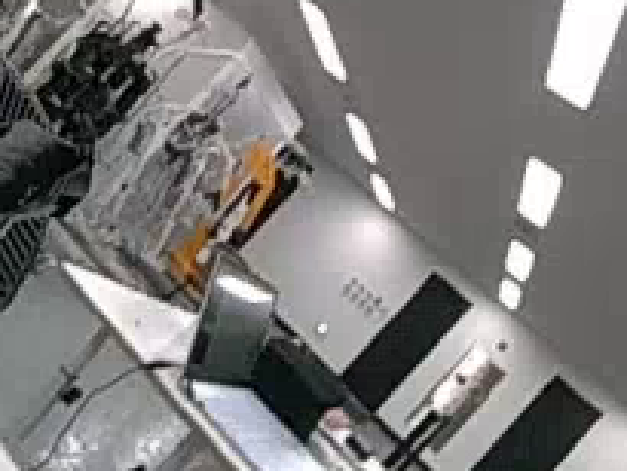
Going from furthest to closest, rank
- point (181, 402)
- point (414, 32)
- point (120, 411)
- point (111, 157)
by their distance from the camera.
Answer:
point (111, 157)
point (414, 32)
point (120, 411)
point (181, 402)

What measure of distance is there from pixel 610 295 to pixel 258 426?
5496mm

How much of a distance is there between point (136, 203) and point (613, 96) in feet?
11.833

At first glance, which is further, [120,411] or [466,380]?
[466,380]

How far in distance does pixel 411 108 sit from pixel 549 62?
2.187 m

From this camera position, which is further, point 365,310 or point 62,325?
point 365,310

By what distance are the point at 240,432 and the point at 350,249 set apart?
8024mm

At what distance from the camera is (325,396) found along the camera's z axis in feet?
4.652

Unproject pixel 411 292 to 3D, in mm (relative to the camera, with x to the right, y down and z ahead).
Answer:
(1291, 746, 9097)

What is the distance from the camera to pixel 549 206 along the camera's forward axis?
17.627 ft

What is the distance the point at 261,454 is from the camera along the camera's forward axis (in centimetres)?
113.2

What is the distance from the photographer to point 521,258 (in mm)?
6959

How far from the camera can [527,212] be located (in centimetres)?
577.8

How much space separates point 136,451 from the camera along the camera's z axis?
284.0 cm

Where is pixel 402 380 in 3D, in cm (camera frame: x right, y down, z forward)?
(116.0, 192.4, 910.3)

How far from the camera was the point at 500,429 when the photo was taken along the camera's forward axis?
29.448 feet

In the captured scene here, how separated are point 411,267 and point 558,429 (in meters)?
2.754

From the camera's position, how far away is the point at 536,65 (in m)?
3.822

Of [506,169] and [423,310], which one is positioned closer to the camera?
[506,169]

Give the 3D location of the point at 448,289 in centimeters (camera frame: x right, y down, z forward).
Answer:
(179.7, 71.0, 919.5)

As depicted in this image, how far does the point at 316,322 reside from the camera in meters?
9.076

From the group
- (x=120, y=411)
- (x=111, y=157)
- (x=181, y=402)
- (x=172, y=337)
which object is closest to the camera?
(x=181, y=402)

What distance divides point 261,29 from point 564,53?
431.7 cm
